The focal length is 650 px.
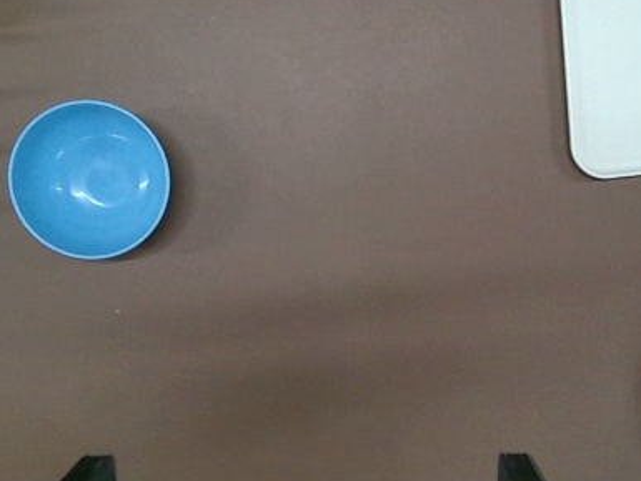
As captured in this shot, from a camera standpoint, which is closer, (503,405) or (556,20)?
(556,20)

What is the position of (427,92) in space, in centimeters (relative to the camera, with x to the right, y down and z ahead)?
(9.9, -13.8, 59.3)

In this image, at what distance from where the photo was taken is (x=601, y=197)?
605 millimetres

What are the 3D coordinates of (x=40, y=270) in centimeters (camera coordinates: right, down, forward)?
(-25.9, 2.8, 60.9)

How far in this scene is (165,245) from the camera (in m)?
0.607

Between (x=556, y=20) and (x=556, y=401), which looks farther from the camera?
(x=556, y=401)

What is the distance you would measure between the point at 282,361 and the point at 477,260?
20.9cm

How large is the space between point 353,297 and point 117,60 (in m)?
0.307

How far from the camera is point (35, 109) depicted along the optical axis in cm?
59.2

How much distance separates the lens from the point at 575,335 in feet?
2.031

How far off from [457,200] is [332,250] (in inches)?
4.99

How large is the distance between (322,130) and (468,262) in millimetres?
186

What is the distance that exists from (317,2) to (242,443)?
421 mm

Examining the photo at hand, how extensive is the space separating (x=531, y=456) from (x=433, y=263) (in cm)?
21.8

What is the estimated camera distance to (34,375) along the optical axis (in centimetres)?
62.0

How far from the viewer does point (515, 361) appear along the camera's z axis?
24.47 inches

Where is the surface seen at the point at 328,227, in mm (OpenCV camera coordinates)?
(8, -13, 606)

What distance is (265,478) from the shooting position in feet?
2.077

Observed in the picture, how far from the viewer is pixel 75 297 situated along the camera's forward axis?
24.11 inches

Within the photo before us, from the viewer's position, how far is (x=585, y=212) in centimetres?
60.6
